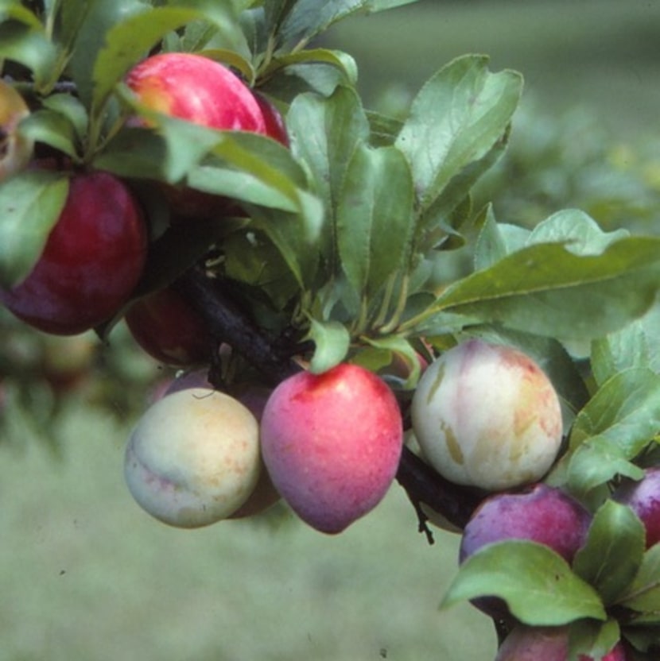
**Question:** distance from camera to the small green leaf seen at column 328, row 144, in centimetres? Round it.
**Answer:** 57 cm

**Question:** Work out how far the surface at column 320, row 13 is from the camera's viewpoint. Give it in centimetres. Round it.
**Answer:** 63 cm

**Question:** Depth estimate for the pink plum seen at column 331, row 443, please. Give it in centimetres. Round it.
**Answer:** 55 cm

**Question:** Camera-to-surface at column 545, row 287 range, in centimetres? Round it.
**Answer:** 54 cm

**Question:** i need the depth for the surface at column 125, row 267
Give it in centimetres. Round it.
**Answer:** 55 cm

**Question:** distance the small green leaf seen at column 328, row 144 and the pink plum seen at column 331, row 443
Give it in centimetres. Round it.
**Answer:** 9 cm

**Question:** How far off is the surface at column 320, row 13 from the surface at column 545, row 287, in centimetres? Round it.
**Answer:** 15 cm

